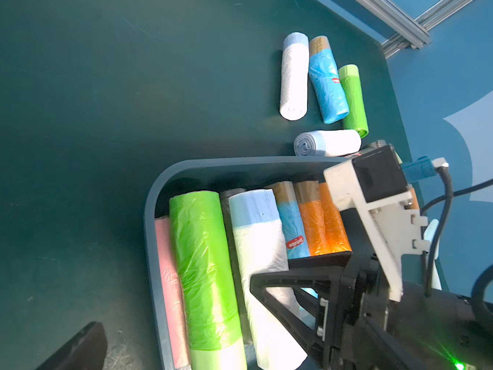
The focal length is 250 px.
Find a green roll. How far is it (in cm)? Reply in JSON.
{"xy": [218, 357], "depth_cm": 18.6}
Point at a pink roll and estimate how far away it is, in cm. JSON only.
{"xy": [167, 262], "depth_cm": 21.5}
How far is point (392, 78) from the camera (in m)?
0.720
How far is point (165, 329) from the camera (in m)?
0.183
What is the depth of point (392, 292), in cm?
15.8
